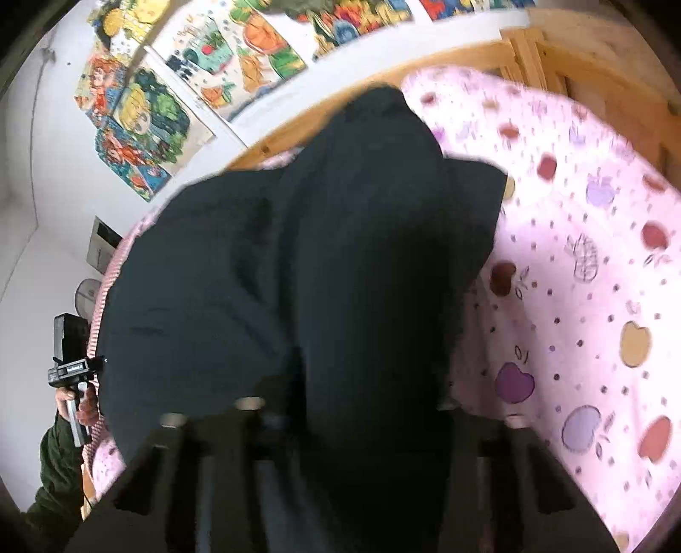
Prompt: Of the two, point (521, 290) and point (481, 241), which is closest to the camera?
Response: point (521, 290)

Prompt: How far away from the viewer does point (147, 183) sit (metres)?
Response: 0.703

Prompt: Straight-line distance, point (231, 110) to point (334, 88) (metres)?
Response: 0.263

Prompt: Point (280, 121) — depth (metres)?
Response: 0.524

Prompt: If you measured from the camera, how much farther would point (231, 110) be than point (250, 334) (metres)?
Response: 0.366

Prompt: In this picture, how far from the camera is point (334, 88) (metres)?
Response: 0.444

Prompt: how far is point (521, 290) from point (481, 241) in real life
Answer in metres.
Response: 0.032

